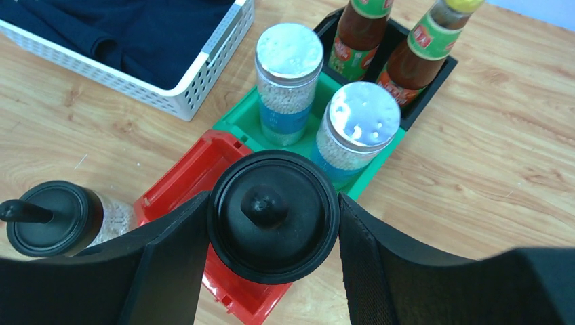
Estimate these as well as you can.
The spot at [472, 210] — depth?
The depth of the spot at [472, 210] is 0.362 metres.
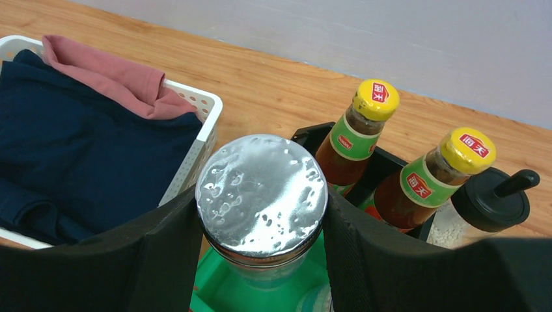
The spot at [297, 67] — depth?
The depth of the spot at [297, 67] is 0.488 metres.
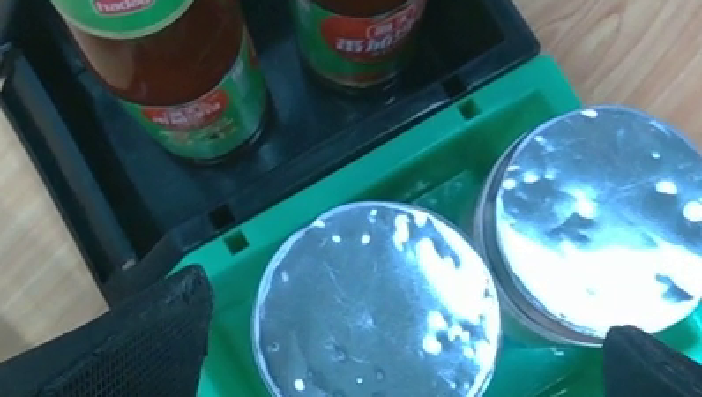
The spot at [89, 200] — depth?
The depth of the spot at [89, 200] is 0.289 metres.
